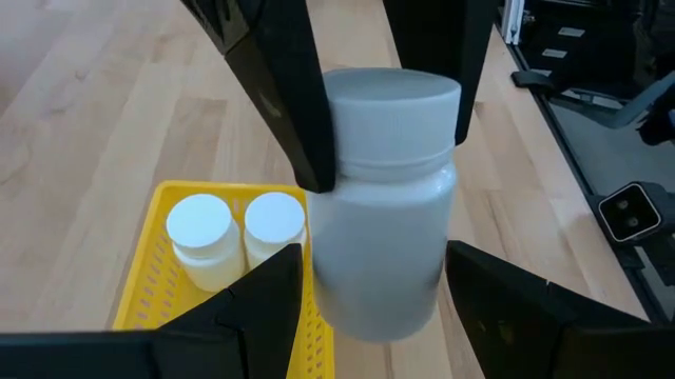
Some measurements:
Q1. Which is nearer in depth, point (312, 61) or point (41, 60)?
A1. point (312, 61)

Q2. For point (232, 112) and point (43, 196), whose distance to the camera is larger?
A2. point (232, 112)

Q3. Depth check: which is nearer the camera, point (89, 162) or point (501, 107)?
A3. point (89, 162)

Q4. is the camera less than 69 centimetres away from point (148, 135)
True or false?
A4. True.

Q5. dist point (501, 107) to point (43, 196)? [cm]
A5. 46.8

